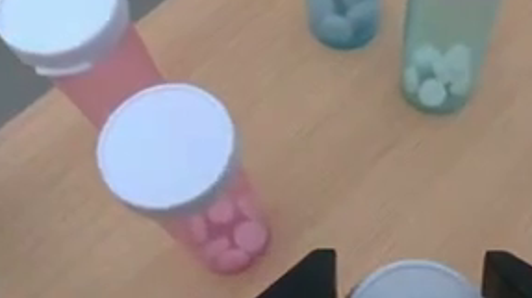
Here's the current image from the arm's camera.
The real width of the small pink bottle at (167, 150) is roughly 0.022 metres.
Measured from the camera, the small pink bottle at (167, 150) is 0.109 metres away.
